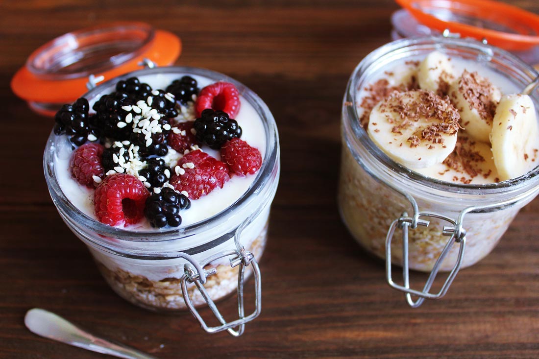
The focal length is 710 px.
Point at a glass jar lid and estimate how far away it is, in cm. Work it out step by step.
Location: (87, 60)
Endpoints: (11, 87), (173, 34)
Apparent size = sqrt((173 - 11)^2 + (87 - 34)^2) = 170 px
Physical size: about 9.2 cm
Depth = focal length * physical size / apparent size = 710 * 9.2 / 170 = 38.4 cm
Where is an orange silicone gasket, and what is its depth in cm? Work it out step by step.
Location: (77, 86)
Endpoints: (17, 95), (181, 46)
Apparent size = sqrt((181 - 17)^2 + (95 - 46)^2) = 171 px
Physical size: about 8.8 cm
Depth = focal length * physical size / apparent size = 710 * 8.8 / 171 = 36.5 cm
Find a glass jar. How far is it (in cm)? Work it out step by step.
Location: (188, 246)
Endpoints: (117, 291), (276, 144)
Apparent size = sqrt((276 - 117)^2 + (291 - 144)^2) = 217 px
Physical size: about 8.5 cm
Depth = focal length * physical size / apparent size = 710 * 8.5 / 217 = 27.8 cm
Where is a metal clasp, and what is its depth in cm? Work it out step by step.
Location: (233, 261)
Endpoints: (212, 332), (258, 208)
Apparent size = sqrt((258 - 212)^2 + (332 - 208)^2) = 132 px
Physical size: about 5.0 cm
Depth = focal length * physical size / apparent size = 710 * 5.0 / 132 = 26.9 cm
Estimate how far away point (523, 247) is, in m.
0.333
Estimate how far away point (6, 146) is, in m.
0.371
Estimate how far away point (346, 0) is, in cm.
44.7
